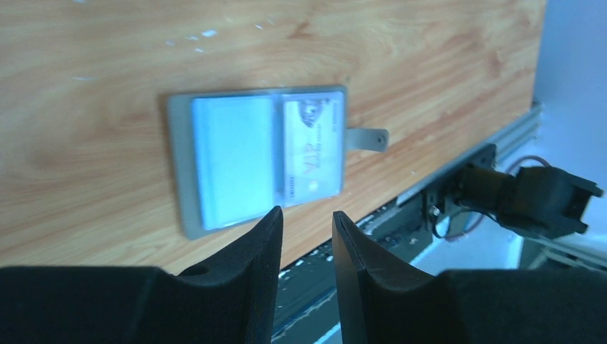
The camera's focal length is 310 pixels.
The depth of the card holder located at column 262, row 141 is 24 cm.
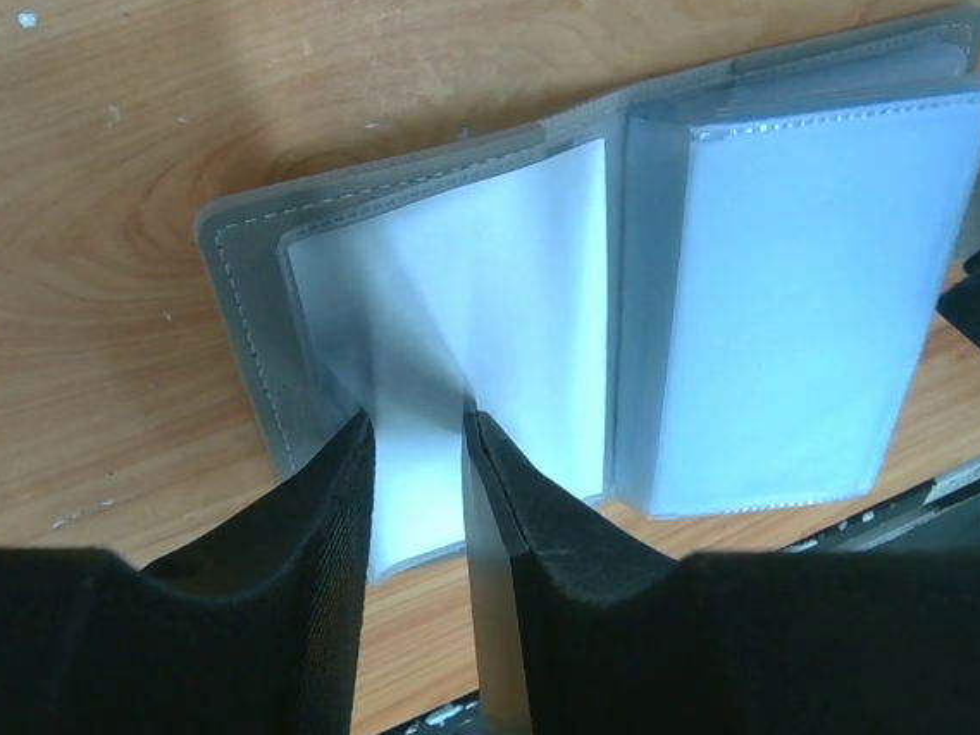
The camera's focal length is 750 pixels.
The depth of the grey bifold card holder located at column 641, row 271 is 14 cm.
